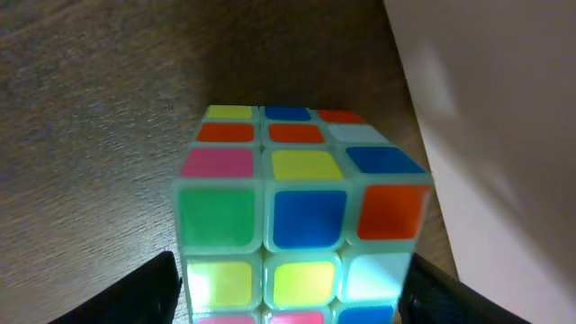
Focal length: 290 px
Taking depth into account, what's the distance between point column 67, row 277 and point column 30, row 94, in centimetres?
Somewhere around 8.7 centimetres.
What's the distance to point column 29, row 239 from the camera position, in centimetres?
Somewhere near 12.4 centimetres.
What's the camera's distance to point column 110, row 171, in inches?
About 4.5 inches.
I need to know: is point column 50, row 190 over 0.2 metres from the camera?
No
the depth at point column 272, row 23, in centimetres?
I'd estimate 9.8 centimetres.
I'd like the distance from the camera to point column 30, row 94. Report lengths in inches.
Roughly 3.9 inches.
